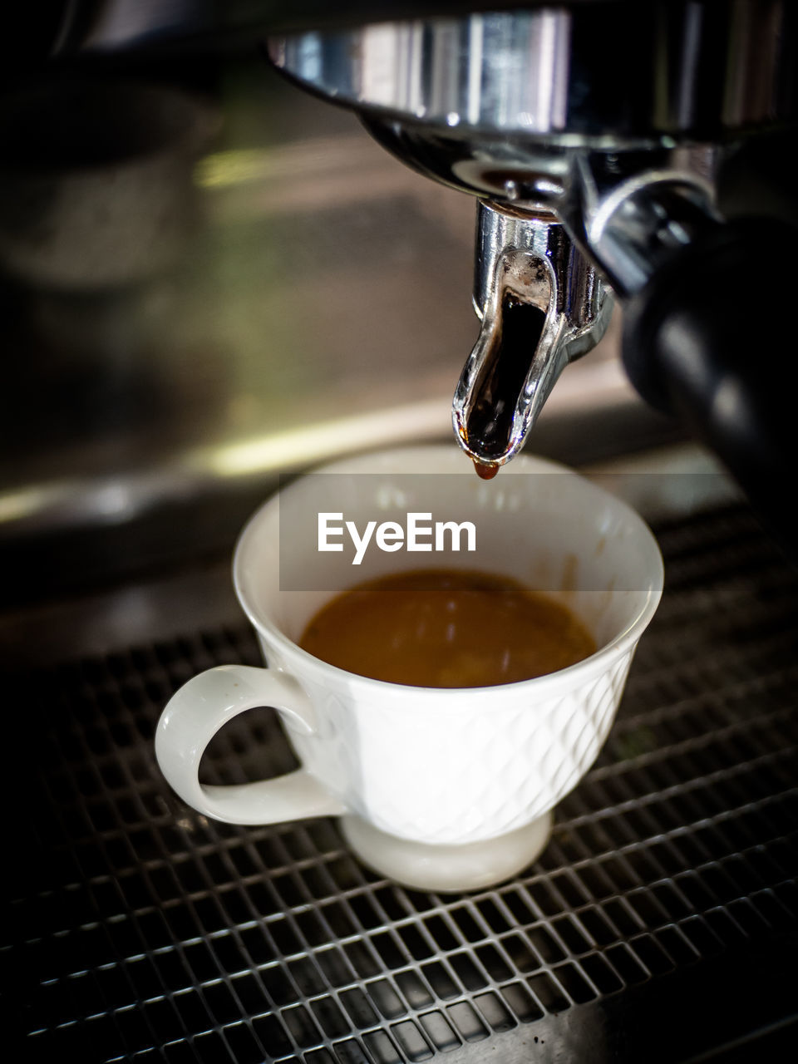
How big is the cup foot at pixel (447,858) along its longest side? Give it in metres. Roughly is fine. 0.03 metres
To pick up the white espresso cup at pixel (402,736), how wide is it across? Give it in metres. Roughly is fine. 0.07 metres
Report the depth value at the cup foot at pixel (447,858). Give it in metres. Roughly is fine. 0.29 metres
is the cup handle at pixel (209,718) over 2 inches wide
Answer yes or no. No
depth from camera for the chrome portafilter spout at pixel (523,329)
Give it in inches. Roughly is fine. 10 inches
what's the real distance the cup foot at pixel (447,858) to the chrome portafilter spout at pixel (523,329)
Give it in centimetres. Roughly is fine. 9 centimetres
